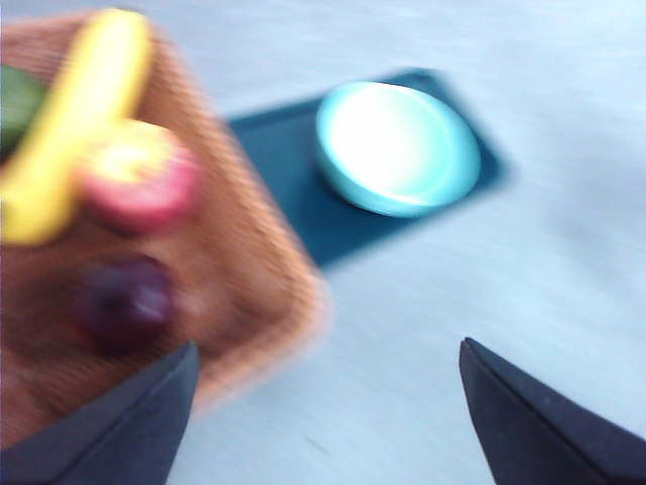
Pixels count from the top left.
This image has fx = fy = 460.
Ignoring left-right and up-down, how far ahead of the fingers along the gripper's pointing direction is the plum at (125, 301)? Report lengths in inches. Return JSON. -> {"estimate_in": 4}
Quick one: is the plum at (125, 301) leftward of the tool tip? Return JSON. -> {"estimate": true}
